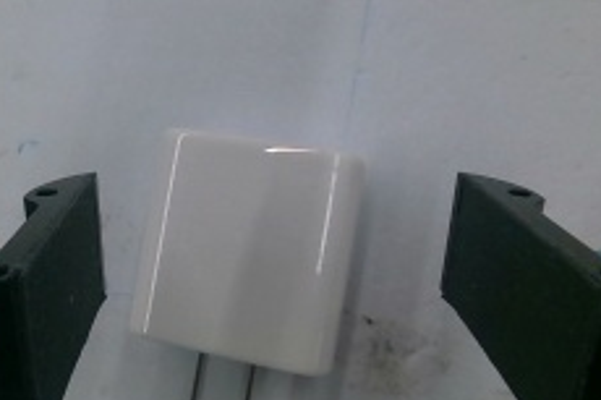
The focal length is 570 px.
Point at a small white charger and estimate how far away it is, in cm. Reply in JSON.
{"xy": [252, 249], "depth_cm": 12.6}
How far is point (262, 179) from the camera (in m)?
0.126
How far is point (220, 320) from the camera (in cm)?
12.6
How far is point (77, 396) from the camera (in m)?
0.160
